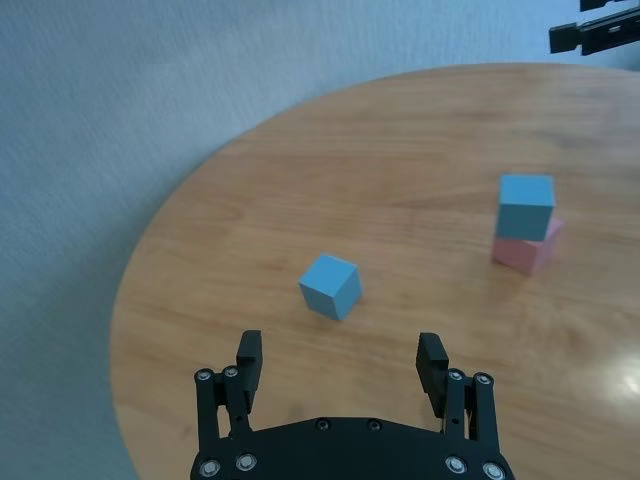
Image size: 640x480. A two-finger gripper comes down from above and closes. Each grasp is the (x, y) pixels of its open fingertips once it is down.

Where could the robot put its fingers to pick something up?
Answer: [[300, 328], [366, 267]]

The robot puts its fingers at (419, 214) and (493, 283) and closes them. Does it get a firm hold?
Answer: No

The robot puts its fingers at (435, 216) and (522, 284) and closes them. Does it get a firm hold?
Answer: No

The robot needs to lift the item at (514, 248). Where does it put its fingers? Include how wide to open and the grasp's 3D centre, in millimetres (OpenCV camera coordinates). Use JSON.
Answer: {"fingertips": [[474, 253], [566, 202]], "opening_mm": 80, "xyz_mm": [138, -11, 261]}

